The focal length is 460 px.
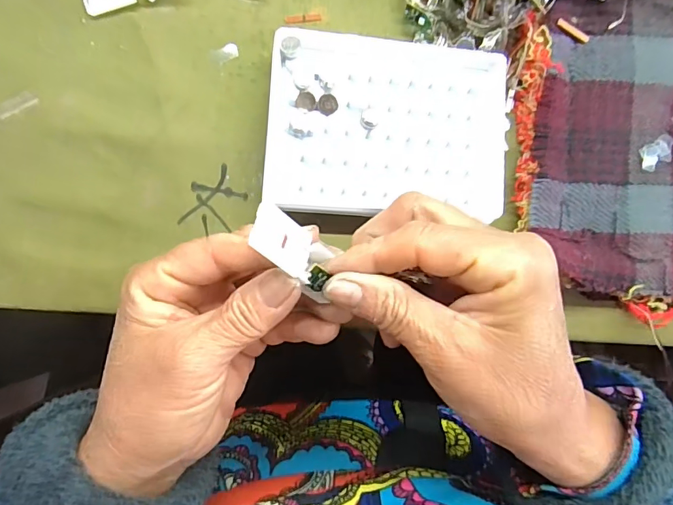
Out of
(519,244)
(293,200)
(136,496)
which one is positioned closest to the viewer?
(519,244)

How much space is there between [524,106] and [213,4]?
0.193m

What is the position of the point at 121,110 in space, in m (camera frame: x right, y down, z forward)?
(-0.118, -0.078, 0.251)

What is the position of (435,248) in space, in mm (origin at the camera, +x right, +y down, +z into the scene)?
(37, -2, 171)

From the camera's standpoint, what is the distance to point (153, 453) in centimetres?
18.5

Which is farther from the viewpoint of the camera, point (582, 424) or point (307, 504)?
point (307, 504)

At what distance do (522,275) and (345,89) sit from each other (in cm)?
14.4

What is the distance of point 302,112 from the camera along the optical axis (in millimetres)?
245

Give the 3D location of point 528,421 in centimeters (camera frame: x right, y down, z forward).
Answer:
(7.2, 6.3, 17.1)

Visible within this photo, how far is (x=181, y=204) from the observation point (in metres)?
0.252

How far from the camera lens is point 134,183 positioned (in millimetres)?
250

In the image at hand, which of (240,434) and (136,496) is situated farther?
(240,434)

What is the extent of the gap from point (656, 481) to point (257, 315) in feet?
0.569

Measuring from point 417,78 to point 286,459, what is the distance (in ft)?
0.902

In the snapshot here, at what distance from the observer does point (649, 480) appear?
18.3cm

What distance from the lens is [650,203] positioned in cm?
27.2

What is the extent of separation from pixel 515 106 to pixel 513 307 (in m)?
0.168

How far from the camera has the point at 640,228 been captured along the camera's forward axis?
0.270 metres

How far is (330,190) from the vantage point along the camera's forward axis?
24.8cm

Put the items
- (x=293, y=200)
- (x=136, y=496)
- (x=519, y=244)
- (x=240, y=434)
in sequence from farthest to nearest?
1. (x=240, y=434)
2. (x=293, y=200)
3. (x=136, y=496)
4. (x=519, y=244)

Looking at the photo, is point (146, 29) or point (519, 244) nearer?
point (519, 244)

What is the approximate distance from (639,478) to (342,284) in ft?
0.469

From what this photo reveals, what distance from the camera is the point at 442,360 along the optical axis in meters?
0.170
